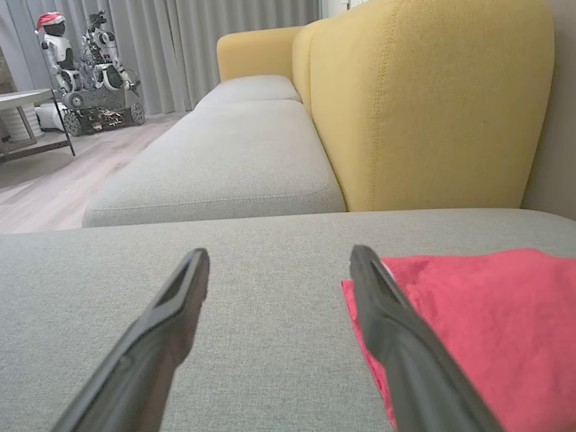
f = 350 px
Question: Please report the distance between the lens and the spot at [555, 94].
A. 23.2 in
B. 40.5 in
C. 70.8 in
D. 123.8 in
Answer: A. 23.2 in

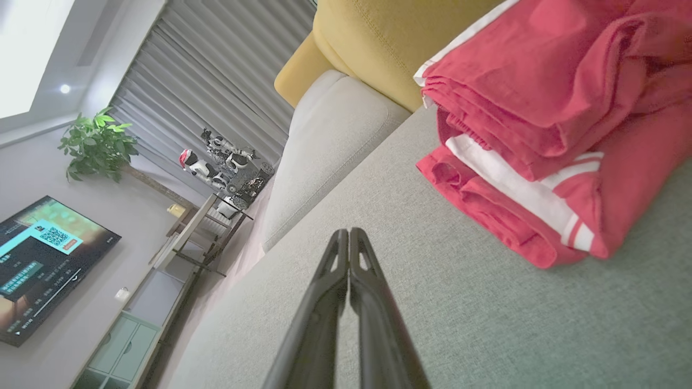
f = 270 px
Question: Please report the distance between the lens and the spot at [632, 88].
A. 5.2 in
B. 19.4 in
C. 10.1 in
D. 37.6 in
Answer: A. 5.2 in

